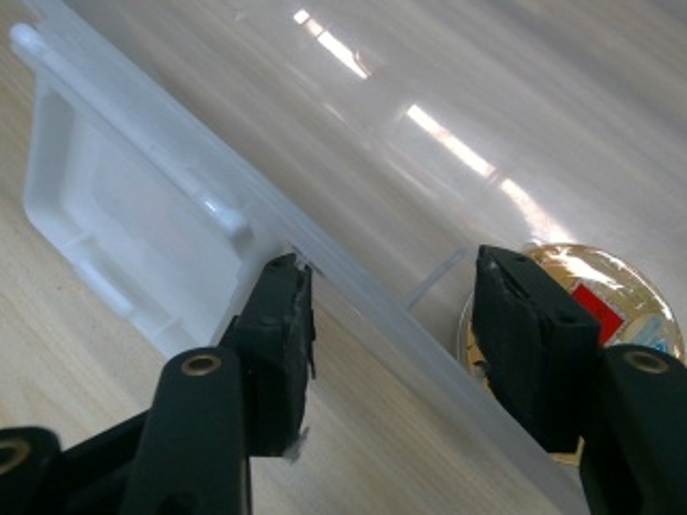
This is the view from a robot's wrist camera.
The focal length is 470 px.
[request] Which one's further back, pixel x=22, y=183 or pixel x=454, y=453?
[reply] Looking at pixel x=22, y=183 and pixel x=454, y=453, the one further back is pixel x=22, y=183.
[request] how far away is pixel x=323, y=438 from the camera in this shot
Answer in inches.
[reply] The image puts pixel x=323, y=438 at a depth of 6.6in.
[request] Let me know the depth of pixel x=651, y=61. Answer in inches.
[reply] Pixel x=651, y=61 is at a depth of 7.9in.
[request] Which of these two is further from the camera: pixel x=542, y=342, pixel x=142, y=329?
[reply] Of the two, pixel x=542, y=342 and pixel x=142, y=329, the farther is pixel x=142, y=329.
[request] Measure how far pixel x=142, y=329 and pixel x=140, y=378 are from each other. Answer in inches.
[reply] The straight-line distance between pixel x=142, y=329 and pixel x=140, y=378 is 0.7in.
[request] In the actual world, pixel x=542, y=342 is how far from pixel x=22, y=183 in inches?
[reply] As the crow flies, pixel x=542, y=342 to pixel x=22, y=183 is 8.2in.
